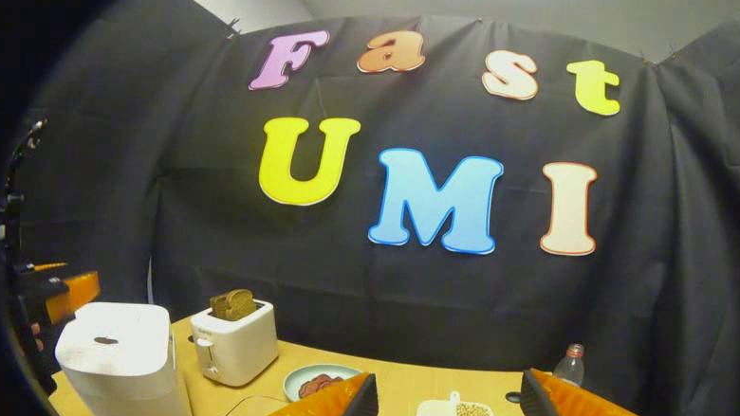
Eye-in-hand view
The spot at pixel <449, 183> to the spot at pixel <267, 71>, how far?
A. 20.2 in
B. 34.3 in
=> B
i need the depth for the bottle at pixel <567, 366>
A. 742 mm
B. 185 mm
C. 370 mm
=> C
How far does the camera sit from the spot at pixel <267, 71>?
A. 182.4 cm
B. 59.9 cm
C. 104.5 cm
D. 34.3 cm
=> C
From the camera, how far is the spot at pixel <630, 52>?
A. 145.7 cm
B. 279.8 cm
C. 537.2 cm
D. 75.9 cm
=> D
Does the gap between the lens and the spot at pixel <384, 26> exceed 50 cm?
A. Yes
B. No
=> A
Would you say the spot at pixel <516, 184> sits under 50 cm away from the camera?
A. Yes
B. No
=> B
